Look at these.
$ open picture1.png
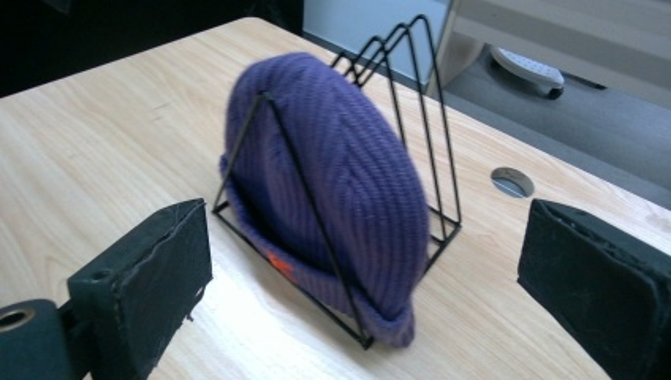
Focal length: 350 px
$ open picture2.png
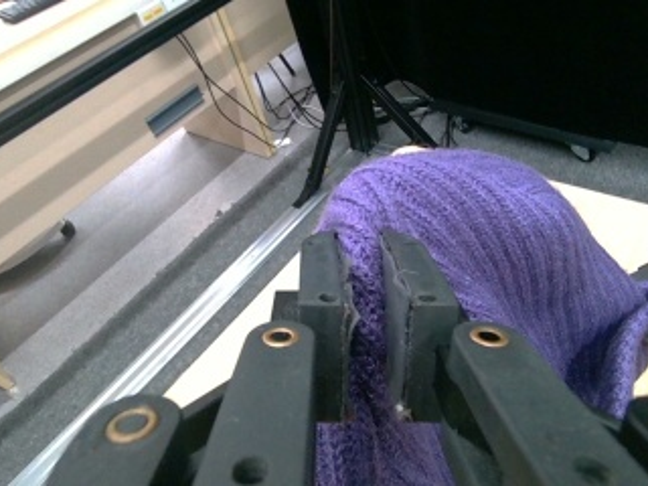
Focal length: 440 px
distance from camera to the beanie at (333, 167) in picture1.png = 7.1 in
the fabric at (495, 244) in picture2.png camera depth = 5.2 in
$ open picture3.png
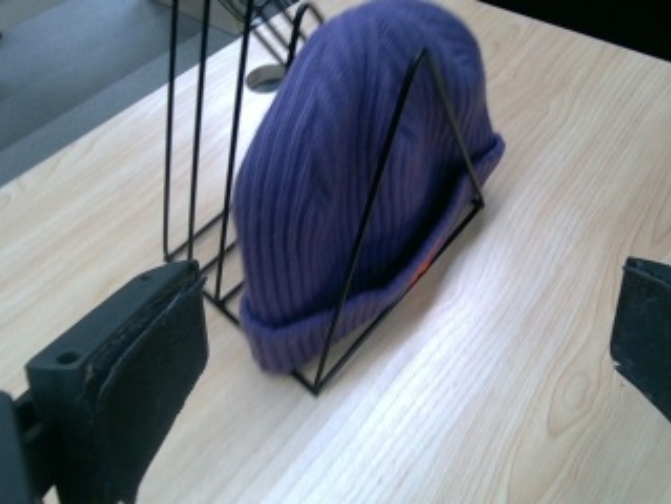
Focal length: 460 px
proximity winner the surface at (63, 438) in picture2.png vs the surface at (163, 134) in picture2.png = the surface at (63, 438) in picture2.png
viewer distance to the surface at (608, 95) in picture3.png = 16.1 in
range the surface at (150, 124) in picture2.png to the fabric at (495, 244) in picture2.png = 52.8 in
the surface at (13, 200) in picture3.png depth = 15.8 in
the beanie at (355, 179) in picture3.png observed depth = 8.4 in
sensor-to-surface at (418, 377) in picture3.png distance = 11.0 in
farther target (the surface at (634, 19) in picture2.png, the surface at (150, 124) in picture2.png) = the surface at (150, 124) in picture2.png
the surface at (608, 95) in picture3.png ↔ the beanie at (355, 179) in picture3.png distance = 13.1 in
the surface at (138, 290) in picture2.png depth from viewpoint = 53.8 in
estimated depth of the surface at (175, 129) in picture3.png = 17.2 in
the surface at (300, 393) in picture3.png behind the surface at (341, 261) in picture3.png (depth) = 1.5 in
